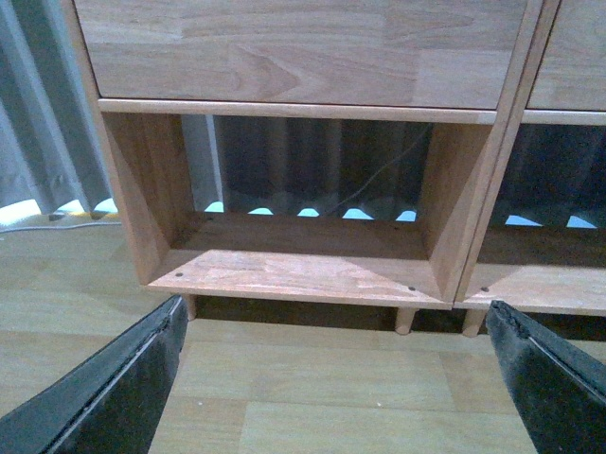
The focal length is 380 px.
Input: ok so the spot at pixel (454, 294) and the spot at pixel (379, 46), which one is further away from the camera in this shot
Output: spot at pixel (454, 294)
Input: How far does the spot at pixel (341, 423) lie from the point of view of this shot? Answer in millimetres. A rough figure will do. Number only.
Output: 630
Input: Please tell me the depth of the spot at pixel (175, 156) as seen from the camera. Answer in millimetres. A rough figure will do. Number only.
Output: 794
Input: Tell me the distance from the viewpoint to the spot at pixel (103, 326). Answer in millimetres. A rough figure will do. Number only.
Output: 792
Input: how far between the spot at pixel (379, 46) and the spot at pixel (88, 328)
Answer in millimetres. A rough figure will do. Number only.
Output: 767
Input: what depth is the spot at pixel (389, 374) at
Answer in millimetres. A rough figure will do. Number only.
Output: 713
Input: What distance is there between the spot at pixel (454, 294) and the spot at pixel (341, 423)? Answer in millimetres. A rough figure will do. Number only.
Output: 293
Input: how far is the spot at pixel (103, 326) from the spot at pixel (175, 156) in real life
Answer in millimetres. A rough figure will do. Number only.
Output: 390
